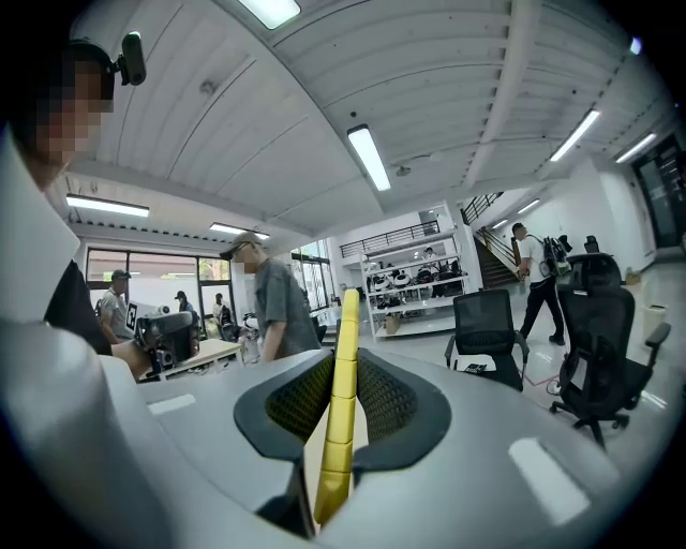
Prompt: please estimate depth for the spot at (483, 355)
[meters]
Response: 0.99 m.

Prompt: please estimate depth for the spot at (318, 202)
[meters]
Response: 2.91 m.

Prompt: please estimate depth for the spot at (457, 193)
[meters]
Response: 2.86 m.

Prompt: please estimate depth for the spot at (357, 175)
[meters]
Response: 2.04 m.

